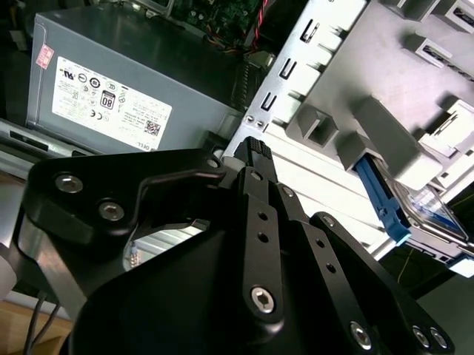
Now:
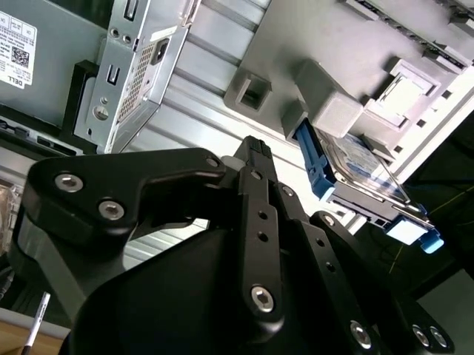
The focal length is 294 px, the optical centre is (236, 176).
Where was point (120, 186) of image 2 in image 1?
on the gripper
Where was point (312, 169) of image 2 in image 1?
[383, 210]
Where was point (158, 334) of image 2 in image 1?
on the gripper
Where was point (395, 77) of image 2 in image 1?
[451, 114]
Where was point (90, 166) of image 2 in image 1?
on the gripper
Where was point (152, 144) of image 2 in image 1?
hidden
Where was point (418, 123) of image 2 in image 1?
[466, 153]
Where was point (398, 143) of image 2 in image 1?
[446, 171]
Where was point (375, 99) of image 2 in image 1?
[430, 133]
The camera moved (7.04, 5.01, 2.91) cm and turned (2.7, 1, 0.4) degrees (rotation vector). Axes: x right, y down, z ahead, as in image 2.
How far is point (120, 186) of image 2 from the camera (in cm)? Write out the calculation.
In image 1: it moves with the camera, so can't triangulate
Depth ≈ 8.0 cm
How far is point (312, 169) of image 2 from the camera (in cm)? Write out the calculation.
In image 1: (383, 210)
Lens distortion: small
Corrected for the turn = (383, 210) rotated by (-2.7, -1, -0.4) degrees = (378, 223)
Disparity in x = 378 - 312 = 66 px
Pixels from centre = 378 - 236 = 142 px
Depth = (focal length · move right - pixels from centre · move ahead) / disparity = (294 · 7.04 - 142 · 2.91) / 66 = (2069.76 - 413.22) / 66 = 1656.54 / 66 = 25.1 cm
